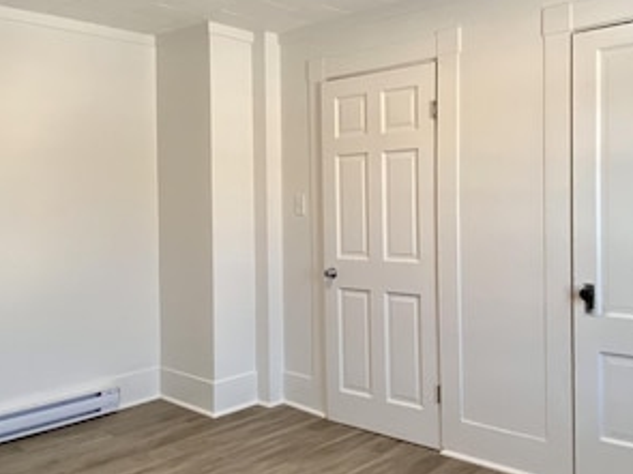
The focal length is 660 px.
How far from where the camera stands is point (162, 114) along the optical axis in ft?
14.6

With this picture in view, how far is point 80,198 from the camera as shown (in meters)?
4.12

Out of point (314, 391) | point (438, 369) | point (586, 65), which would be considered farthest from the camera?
point (314, 391)

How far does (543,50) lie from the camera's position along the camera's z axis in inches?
124

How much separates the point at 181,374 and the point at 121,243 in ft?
3.16

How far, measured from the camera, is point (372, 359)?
155 inches

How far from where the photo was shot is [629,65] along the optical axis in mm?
2890

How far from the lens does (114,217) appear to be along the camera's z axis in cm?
431

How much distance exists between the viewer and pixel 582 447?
3123 mm

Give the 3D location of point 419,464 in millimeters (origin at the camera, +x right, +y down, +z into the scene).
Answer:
(531, 1177, 3472)

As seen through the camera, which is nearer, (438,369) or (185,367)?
(438,369)

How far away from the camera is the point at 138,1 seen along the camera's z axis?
11.8 ft

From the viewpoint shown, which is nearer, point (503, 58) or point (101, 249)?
point (503, 58)

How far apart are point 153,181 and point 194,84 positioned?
75 cm

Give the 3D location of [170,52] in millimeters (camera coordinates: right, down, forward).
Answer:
(-978, -1236, 4343)

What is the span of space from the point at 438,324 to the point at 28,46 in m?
2.87

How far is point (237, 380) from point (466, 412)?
1549 millimetres

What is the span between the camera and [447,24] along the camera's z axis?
3456 millimetres

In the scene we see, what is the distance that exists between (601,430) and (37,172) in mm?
3341

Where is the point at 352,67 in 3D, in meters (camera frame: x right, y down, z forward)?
(0.21, -1.01, 3.90)

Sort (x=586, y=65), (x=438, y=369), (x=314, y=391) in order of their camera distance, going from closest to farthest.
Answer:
1. (x=586, y=65)
2. (x=438, y=369)
3. (x=314, y=391)

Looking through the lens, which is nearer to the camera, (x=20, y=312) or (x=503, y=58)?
(x=503, y=58)

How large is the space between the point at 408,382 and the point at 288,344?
3.20 ft
